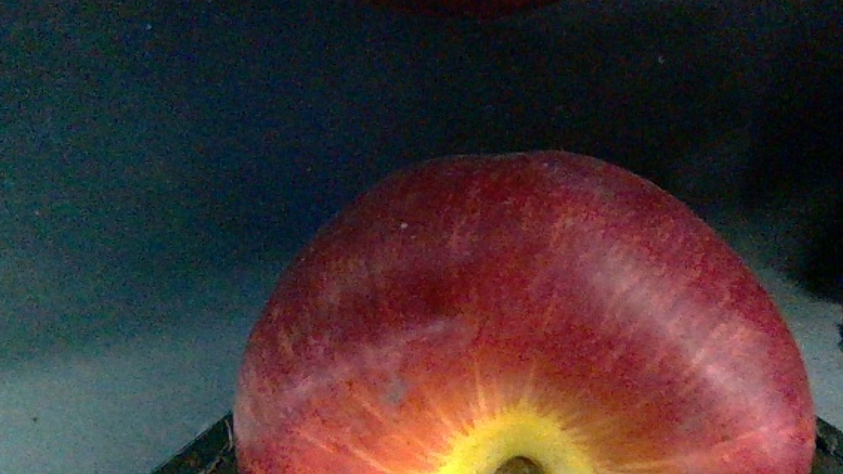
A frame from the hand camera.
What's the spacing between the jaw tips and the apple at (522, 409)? 4 cm.
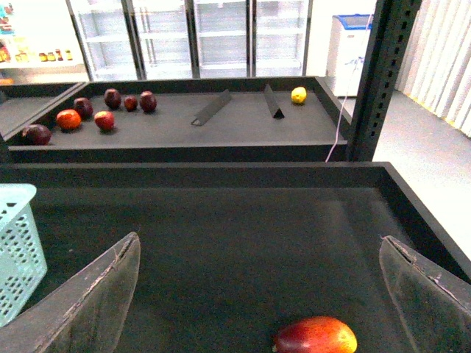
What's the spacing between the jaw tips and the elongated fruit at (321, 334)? 39 cm.
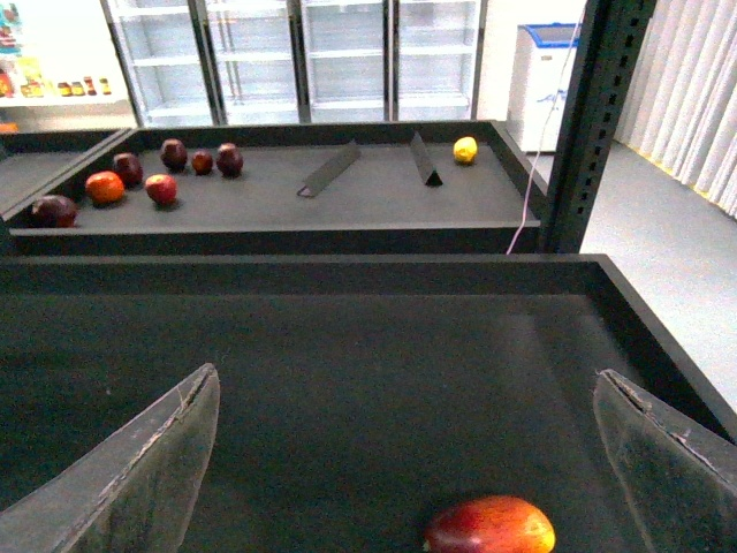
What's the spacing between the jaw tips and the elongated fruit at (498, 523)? 39 cm.
